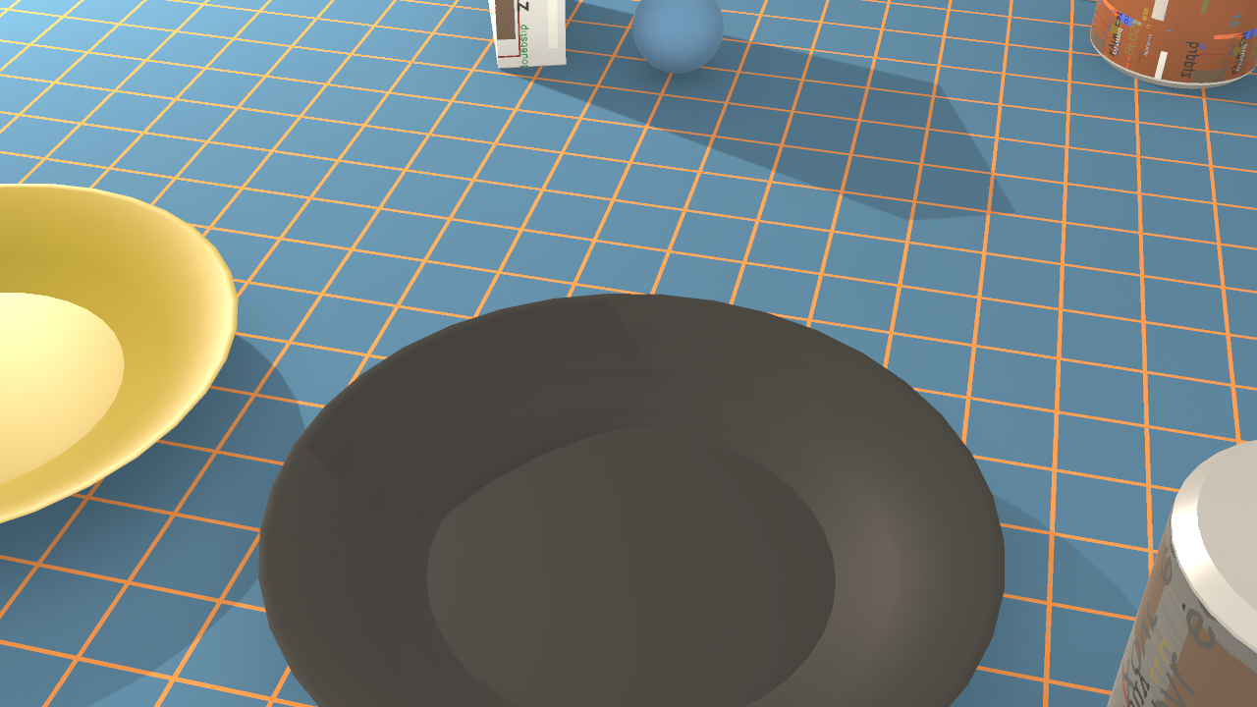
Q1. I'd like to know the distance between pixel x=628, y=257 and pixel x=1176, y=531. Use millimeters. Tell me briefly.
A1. Looks like 289 mm.

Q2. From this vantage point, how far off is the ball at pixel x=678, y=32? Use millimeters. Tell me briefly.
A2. It's about 649 mm away.

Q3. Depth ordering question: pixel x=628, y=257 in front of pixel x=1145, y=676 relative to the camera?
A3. No.

